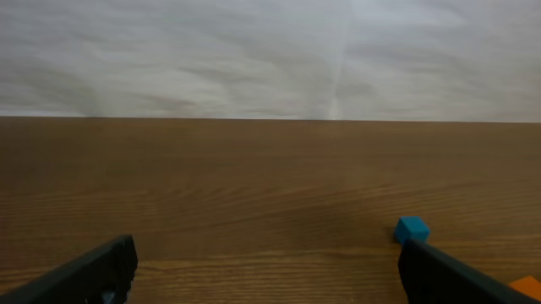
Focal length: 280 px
Horizontally, the small blue cube at (412, 230) is offset from the gripper to the right.
Measured along the approach axis, the fingertips are short of the small blue cube at (412, 230) by 18.7 cm.
